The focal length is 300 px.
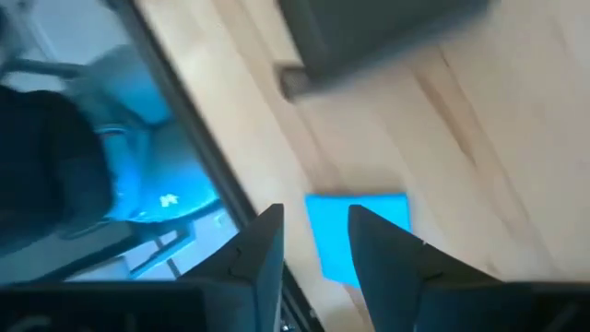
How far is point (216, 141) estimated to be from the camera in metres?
0.26

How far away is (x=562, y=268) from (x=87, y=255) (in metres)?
0.84

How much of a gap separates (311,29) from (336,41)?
0.76 inches

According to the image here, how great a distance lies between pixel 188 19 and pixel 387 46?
0.16 m

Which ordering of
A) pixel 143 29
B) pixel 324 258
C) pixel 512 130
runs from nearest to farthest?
1. pixel 512 130
2. pixel 324 258
3. pixel 143 29

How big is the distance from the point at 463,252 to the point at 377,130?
0.304 feet

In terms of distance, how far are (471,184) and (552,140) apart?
4.3cm

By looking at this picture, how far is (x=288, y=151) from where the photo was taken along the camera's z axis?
0.751 feet

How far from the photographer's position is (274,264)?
7.0 centimetres

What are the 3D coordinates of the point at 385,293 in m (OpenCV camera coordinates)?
(0.022, 0.031, 0.073)

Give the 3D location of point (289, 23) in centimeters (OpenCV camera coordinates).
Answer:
(-0.5, -9.4, 19.8)

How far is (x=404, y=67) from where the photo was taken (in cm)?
17.4

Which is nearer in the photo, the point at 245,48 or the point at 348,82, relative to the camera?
the point at 348,82

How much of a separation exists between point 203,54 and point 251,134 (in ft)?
0.25

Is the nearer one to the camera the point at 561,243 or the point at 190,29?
the point at 561,243

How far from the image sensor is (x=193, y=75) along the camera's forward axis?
0.25m

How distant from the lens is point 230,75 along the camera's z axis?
0.23 meters

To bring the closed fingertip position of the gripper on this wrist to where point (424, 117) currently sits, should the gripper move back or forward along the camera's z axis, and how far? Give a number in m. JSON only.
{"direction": "forward", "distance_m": 0.068}

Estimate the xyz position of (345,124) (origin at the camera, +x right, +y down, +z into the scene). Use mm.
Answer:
(33, -28, 202)

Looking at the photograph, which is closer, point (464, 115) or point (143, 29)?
point (464, 115)

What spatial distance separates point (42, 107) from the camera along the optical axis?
0.47 metres

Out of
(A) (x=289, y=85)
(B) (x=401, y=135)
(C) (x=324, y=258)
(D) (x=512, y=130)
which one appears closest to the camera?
(D) (x=512, y=130)

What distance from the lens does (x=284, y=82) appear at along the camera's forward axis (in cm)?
21.0

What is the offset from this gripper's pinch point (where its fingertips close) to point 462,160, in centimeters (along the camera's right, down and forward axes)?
(8.5, -2.2, 6.5)

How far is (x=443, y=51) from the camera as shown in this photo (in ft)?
0.53

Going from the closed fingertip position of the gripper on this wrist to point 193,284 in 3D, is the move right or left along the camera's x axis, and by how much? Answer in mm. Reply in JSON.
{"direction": "left", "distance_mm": 23}

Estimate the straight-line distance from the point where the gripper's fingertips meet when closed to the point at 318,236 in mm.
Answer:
132
